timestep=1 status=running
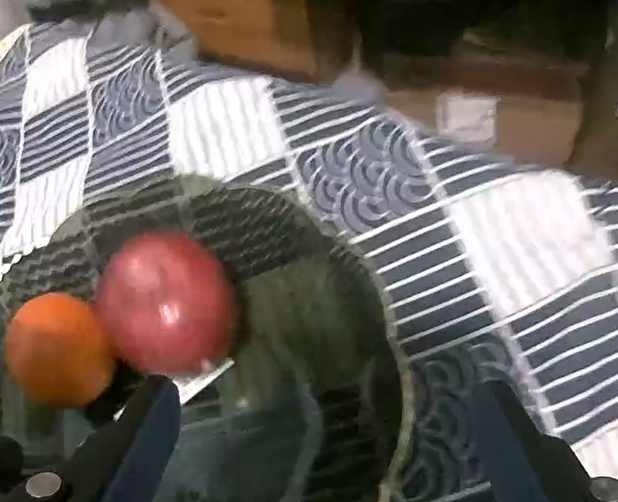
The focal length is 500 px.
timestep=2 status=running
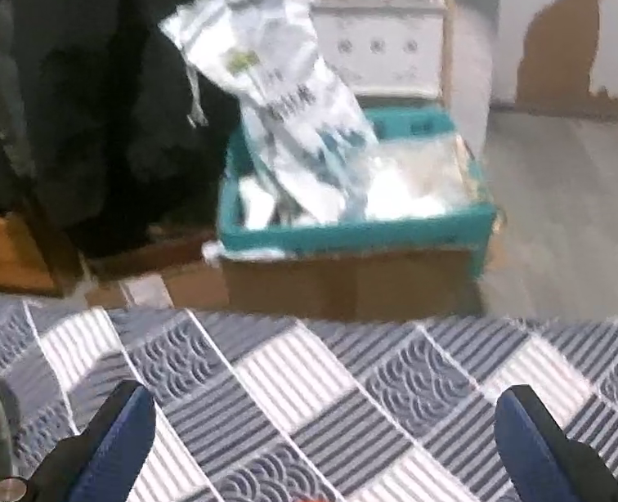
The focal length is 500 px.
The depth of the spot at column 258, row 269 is 64.8 cm.
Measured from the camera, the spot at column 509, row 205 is 124.3 cm away.
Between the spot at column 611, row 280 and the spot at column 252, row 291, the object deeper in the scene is the spot at column 611, row 280.
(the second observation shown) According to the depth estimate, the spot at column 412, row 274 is 66.4 cm from the camera.
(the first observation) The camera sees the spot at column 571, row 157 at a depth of 60.9 cm.
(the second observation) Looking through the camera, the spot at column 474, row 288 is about 101.1 cm away.
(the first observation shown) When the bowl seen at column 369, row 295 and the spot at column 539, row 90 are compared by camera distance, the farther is the spot at column 539, row 90.
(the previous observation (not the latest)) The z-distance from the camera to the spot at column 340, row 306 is 25.6 cm.
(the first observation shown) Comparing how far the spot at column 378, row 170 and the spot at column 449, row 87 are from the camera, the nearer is the spot at column 378, row 170.
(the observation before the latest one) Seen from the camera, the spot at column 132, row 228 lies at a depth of 31.1 cm.
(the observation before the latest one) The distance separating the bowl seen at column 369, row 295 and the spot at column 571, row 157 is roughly 52.8 cm.
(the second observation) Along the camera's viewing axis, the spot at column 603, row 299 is 96.1 cm out.
